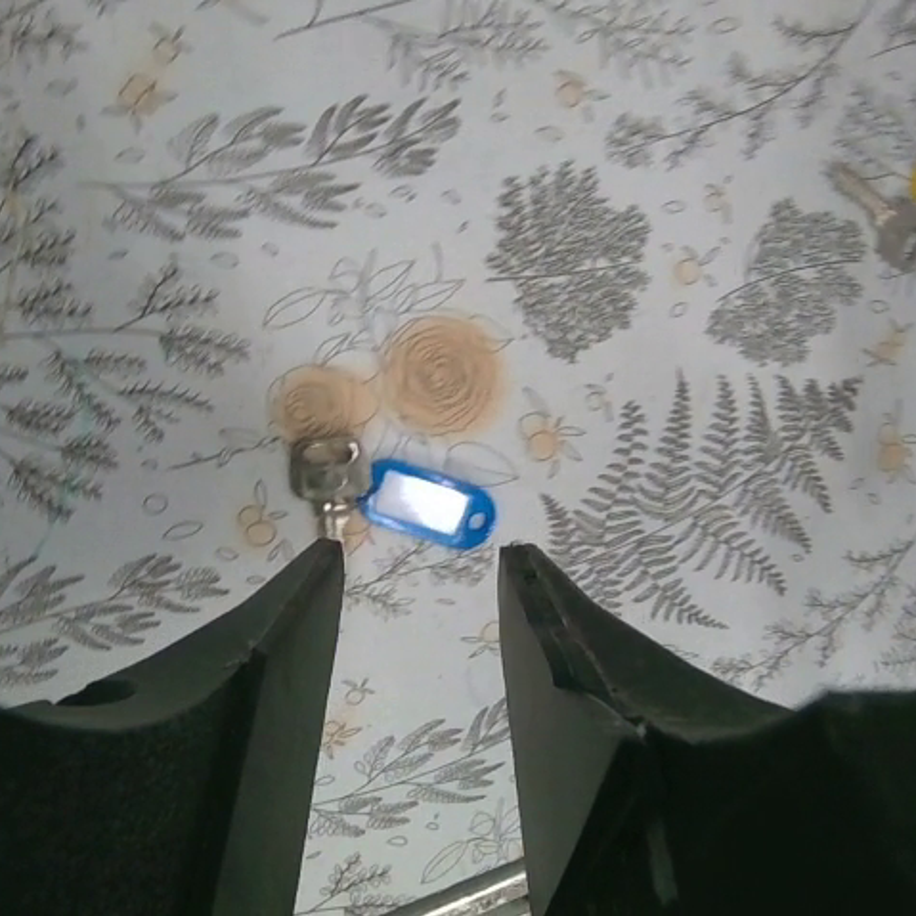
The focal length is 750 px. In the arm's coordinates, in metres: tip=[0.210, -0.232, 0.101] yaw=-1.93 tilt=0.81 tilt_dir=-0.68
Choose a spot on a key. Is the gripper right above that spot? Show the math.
Key: at (903, 224)
Spot straight below the gripper: (331, 495)
Error right in the picture ≈ 0.222 m
Error up in the picture ≈ 0.096 m
Picture right, in the arm's axes = (cos(yaw), sin(yaw)) = (cos(-1.93), sin(-1.93)) = (-0.352, -0.936)
Picture up, in the arm's axes = (-sin(yaw), cos(yaw)) = (0.936, -0.352)
Move = error right * picture right + error up * picture up = 0.222 * (-0.352, -0.936) + 0.096 * (0.936, -0.352) = (0.012, -0.242) m
New position = tip + move = (0.210, -0.232) + (0.012, -0.242) = (0.222, -0.474) m
Length of the move = sqrt(0.012^2 + (-0.242)^2) = 0.242 m
Lined up (within 0.02 m)? 0.242 >= 0.02, so no
